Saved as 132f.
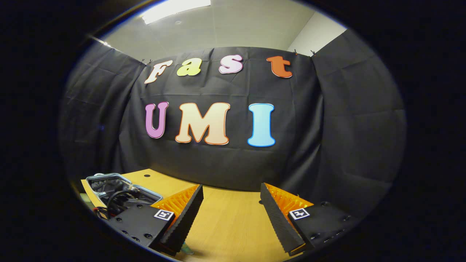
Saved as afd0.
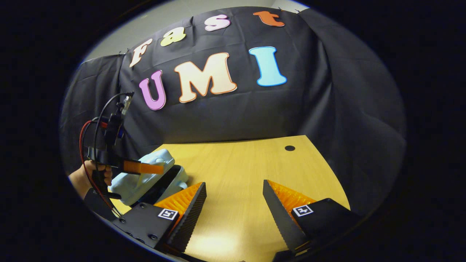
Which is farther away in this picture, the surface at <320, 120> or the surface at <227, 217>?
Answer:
surface at <320, 120>
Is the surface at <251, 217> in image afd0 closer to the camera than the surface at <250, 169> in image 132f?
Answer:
Yep.
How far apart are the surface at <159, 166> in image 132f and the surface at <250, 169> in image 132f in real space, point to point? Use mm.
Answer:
713
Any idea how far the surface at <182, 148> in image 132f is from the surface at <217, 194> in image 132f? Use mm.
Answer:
419
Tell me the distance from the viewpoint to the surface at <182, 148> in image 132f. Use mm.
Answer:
744
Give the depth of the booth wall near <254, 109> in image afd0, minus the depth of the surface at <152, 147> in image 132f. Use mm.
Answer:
-106
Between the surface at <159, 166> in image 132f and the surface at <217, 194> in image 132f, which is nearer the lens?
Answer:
surface at <217, 194> in image 132f
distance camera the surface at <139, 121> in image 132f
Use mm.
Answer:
790
